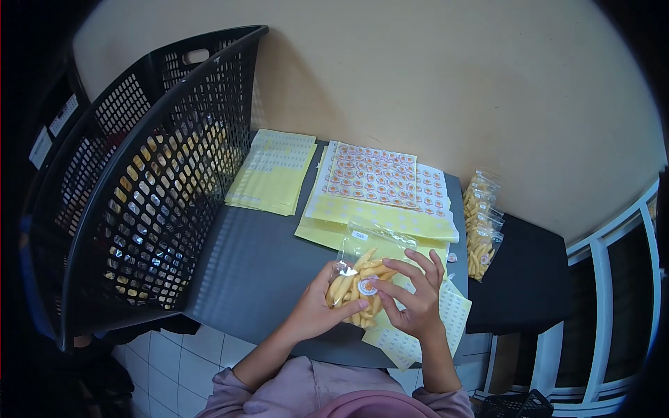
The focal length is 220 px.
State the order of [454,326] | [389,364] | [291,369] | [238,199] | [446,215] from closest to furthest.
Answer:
[291,369] → [389,364] → [454,326] → [238,199] → [446,215]

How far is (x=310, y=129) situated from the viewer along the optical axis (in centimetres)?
51.0

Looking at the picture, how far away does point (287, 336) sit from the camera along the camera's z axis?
23.5 centimetres

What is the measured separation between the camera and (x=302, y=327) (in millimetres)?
237

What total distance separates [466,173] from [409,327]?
1.632ft

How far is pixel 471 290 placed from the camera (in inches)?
30.20

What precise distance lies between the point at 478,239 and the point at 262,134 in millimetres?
640

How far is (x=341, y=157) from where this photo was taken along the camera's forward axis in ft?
1.699

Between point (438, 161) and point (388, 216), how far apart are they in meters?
0.260

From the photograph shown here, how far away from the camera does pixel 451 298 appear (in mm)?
401

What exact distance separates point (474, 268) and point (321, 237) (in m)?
0.397

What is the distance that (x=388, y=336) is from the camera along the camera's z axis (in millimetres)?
356

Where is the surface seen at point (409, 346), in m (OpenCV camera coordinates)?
(0.122, 0.246, 0.350)

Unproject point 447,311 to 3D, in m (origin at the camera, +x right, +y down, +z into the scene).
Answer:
(0.215, 0.194, 0.390)

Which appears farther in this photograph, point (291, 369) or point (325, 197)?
point (325, 197)

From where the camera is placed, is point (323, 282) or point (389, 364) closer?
point (323, 282)

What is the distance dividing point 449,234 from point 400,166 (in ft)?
0.706

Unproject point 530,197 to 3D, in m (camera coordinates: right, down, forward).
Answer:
(0.611, -0.075, 0.512)

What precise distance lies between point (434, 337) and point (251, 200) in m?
0.433

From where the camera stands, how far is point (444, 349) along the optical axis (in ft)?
0.875

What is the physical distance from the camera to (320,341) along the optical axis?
324 millimetres

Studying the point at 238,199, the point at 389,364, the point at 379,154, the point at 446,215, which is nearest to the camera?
the point at 389,364
